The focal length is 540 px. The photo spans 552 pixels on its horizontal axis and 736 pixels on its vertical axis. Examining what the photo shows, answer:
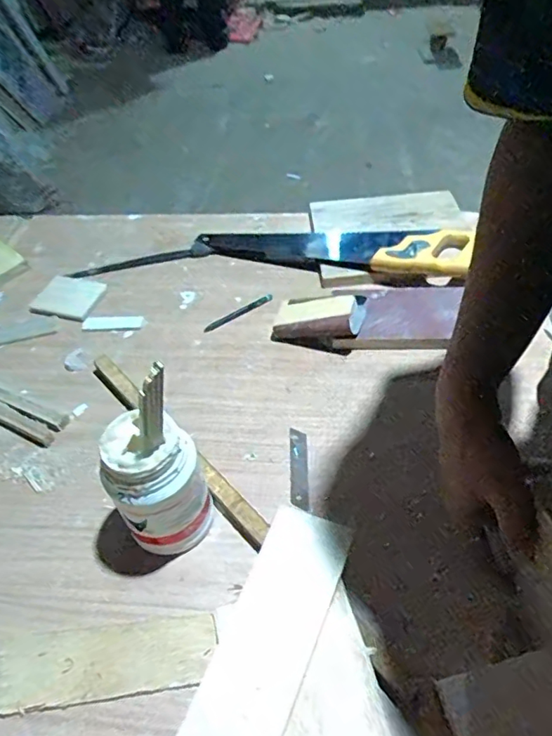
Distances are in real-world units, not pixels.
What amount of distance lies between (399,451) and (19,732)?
1.294ft

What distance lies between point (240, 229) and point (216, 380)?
314 mm

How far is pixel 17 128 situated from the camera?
1.819 metres

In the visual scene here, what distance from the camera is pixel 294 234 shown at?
31.74 inches

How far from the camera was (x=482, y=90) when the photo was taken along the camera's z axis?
36.0 cm

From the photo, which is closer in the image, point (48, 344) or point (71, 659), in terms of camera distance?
point (71, 659)

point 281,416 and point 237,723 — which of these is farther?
point 281,416

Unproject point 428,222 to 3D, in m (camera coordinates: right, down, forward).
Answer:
(0.221, -0.211, 0.777)

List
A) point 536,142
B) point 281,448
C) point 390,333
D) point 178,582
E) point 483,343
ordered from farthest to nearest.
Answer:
point 390,333 > point 281,448 > point 178,582 > point 483,343 > point 536,142

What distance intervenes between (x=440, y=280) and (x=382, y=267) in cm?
8.3

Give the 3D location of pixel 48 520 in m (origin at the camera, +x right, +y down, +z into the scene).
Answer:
(-0.220, 0.148, 0.519)

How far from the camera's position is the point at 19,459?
0.562 meters

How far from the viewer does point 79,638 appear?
17.48 inches

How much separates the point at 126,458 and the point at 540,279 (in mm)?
344

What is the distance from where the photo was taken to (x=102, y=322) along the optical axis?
690mm

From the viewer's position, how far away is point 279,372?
0.634 m

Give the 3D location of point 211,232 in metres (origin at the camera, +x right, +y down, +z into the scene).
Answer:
(-0.099, -0.208, 0.826)

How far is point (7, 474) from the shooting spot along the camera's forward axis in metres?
0.554

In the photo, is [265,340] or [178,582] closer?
[178,582]

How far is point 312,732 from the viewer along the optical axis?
1.264 ft

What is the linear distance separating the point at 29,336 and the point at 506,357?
0.560 metres

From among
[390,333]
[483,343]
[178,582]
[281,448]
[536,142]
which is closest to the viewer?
[536,142]

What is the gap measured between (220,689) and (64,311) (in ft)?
1.639
